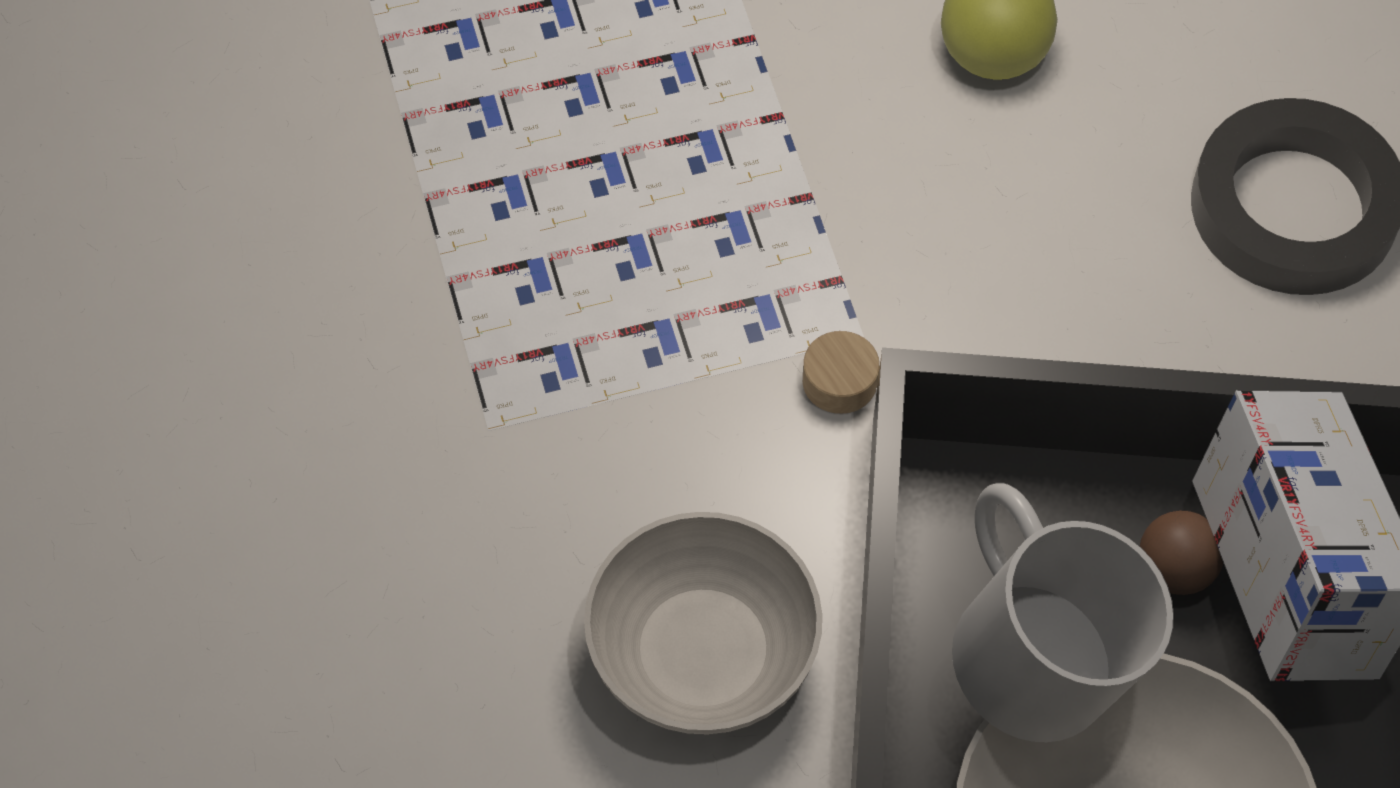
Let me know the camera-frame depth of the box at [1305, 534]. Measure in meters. 1.23 metres.
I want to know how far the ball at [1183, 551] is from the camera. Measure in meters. 1.31 metres.
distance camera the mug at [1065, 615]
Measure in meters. 1.28 metres.
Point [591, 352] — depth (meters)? 1.41 metres.
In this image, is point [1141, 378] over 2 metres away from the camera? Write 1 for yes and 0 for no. 0
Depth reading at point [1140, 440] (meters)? 1.37 metres.
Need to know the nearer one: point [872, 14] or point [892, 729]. Point [892, 729].
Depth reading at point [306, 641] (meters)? 1.33 metres.
